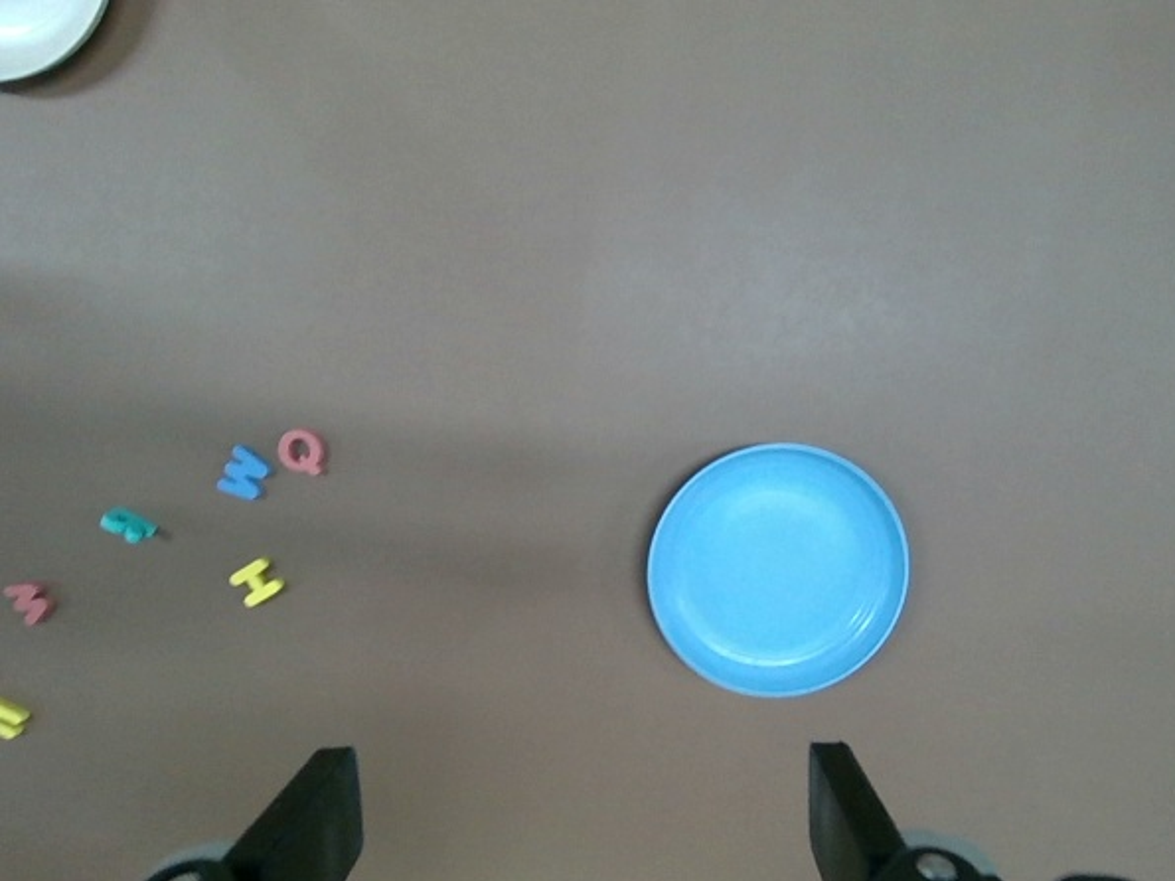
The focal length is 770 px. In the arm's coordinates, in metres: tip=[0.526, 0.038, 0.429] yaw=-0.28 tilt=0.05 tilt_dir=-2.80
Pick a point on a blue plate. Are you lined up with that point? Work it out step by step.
Blue plate: pixel (779, 552)
Spot straight below the gripper: (639, 473)
Error right in the picture ≈ 0.108 m
Error up in the picture ≈ -0.061 m
Picture right, in the arm's axes = (cos(yaw), sin(yaw)) = (cos(-0.28), sin(-0.28)) = (0.961, -0.276)
Picture up, in the arm's axes = (-sin(yaw), cos(yaw)) = (0.276, 0.961)
Move = error right · picture right + error up · picture up = 0.108 · (0.961, -0.276) + (-0.061) · (0.276, 0.961) = (0.087, -0.088) m
Goal = tip + move = (0.526, 0.038) + (0.087, -0.088) = (0.613, -0.050) m
Length of the move = √(0.087² + (-0.088)²) = 0.124 m
Lined up (within 0.02 m)? 0.124 ≥ 0.02, so no
